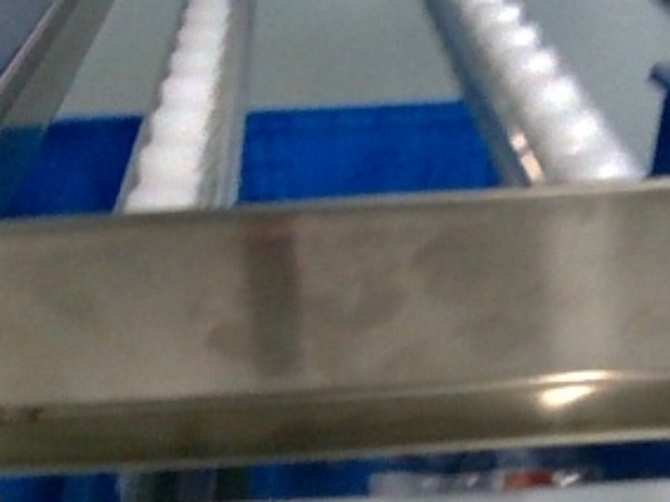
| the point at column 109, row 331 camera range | 10.8 inches |
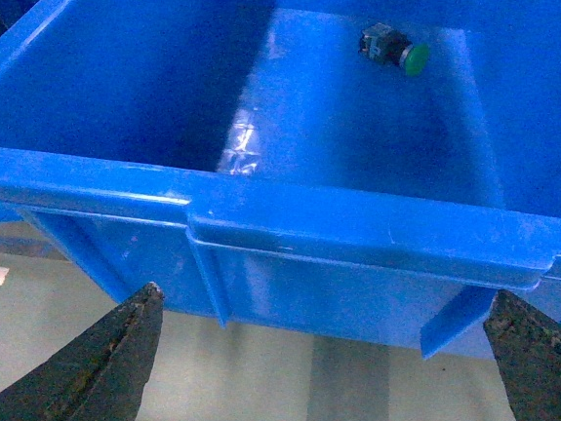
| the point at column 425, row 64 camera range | 18.4 inches |
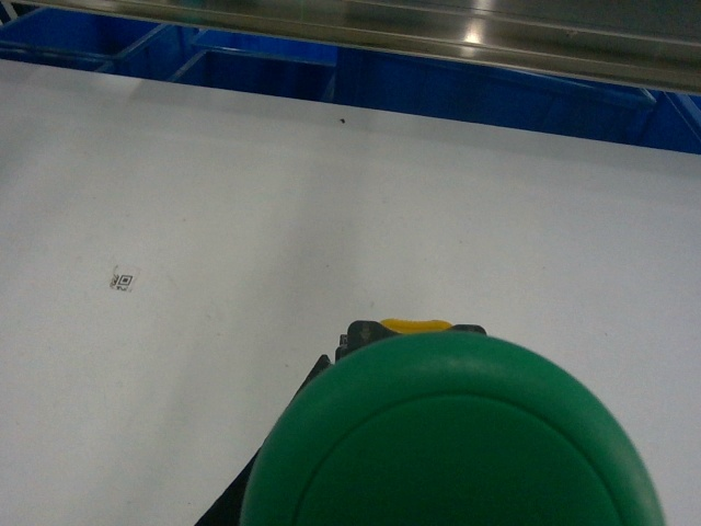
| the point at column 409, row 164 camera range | 15.2 inches |
